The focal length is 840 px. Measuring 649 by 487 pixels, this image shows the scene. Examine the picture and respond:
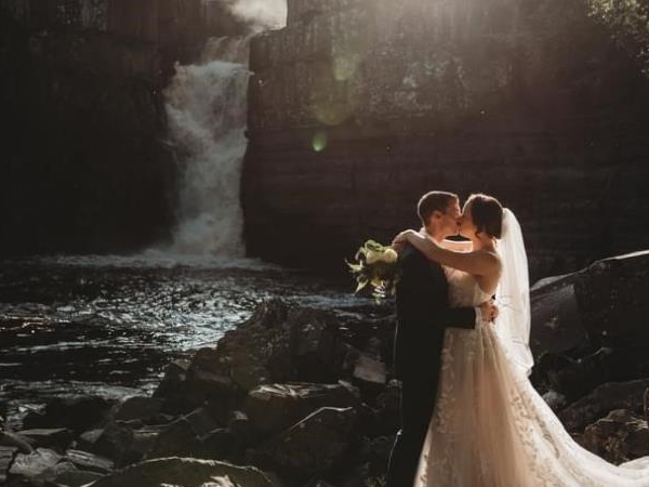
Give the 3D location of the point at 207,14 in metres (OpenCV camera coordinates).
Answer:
(-7.00, -13.64, 49.90)

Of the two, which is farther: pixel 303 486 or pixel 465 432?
pixel 303 486

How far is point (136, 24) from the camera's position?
38731 millimetres

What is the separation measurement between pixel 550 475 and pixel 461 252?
164 cm

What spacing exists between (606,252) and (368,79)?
442 inches

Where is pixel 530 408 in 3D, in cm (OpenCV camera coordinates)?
(144, 115, 594)

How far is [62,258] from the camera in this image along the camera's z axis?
32605 millimetres

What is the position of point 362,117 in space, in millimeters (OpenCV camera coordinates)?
(1439, -4757, 31908)

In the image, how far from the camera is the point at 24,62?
35175mm

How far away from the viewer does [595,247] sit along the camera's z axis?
25.8 m

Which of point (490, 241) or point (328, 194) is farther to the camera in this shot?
point (328, 194)

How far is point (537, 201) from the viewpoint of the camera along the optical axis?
1082 inches

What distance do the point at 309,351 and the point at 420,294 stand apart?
18.3 ft

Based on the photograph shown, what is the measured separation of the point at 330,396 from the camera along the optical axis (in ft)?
29.7

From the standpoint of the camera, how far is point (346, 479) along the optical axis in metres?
7.67

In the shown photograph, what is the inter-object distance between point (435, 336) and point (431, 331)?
0.04 meters

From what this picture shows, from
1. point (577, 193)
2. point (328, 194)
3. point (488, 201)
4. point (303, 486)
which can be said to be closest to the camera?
point (488, 201)

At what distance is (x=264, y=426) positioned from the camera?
858 centimetres

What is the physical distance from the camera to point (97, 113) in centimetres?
3687

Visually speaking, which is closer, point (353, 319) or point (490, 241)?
point (490, 241)

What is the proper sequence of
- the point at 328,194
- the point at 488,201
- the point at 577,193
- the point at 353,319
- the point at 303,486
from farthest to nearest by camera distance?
the point at 328,194, the point at 577,193, the point at 353,319, the point at 303,486, the point at 488,201

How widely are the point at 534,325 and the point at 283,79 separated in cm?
2488

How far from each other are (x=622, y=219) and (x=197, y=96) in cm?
2101
